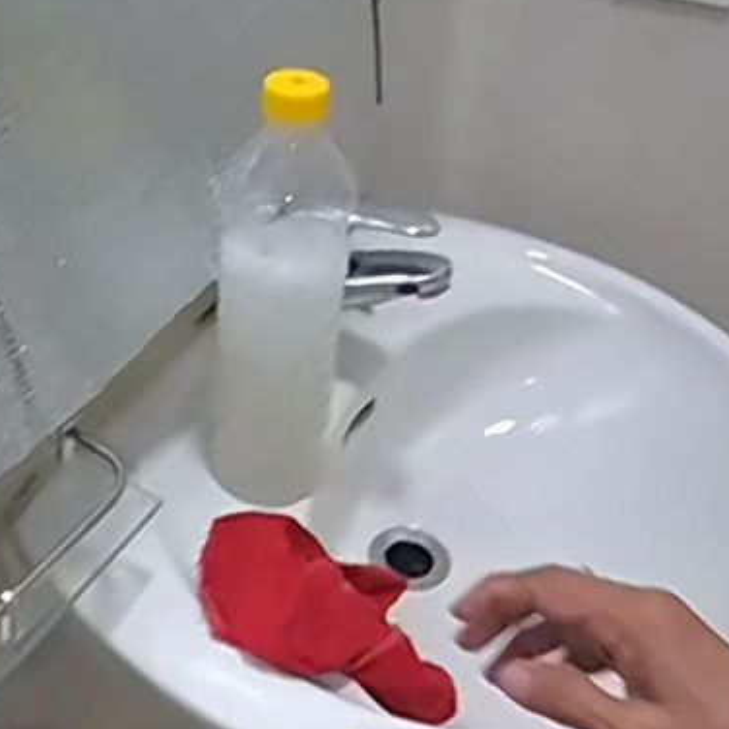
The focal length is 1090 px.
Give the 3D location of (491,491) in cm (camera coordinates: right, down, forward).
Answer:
(9.7, 9.7, 86.2)

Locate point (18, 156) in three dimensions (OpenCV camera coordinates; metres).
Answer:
(-0.158, -0.095, 0.480)

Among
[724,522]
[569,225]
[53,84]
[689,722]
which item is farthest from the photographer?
[569,225]

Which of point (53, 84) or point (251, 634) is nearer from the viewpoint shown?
point (53, 84)

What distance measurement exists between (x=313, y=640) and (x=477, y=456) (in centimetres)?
29.7

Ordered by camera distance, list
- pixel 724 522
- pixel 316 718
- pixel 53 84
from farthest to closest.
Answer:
pixel 724 522, pixel 316 718, pixel 53 84

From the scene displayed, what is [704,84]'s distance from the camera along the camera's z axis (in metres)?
1.06

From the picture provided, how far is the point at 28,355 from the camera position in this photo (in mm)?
500

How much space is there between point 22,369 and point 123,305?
83 mm

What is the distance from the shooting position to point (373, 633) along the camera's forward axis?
2.048ft

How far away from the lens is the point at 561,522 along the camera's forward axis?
0.85m

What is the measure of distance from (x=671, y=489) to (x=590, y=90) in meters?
0.48

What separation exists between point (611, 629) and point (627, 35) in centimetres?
79.9

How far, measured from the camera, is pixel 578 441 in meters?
0.81

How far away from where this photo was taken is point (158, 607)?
1.952ft

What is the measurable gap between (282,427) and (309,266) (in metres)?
0.11

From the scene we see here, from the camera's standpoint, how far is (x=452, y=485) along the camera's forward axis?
0.87 meters

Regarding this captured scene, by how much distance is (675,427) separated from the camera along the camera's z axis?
0.79m

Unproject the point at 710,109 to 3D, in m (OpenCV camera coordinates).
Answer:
(0.340, -0.252, 1.081)

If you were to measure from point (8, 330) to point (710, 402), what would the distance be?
0.53 m

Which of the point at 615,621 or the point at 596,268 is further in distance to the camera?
the point at 596,268

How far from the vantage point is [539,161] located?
1.19m
